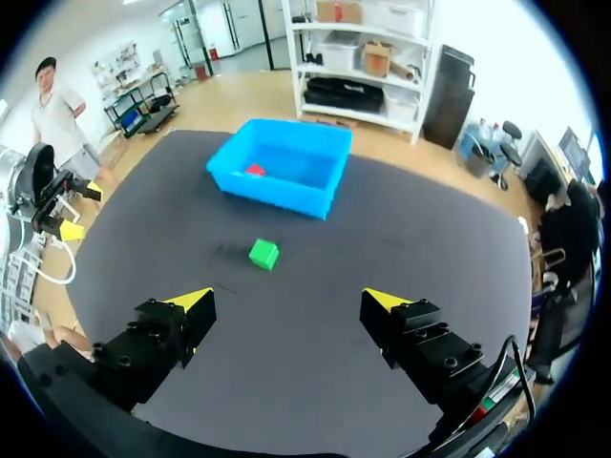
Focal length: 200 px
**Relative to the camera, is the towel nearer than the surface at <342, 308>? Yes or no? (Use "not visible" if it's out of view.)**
not visible

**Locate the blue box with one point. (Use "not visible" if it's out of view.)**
<278, 191>

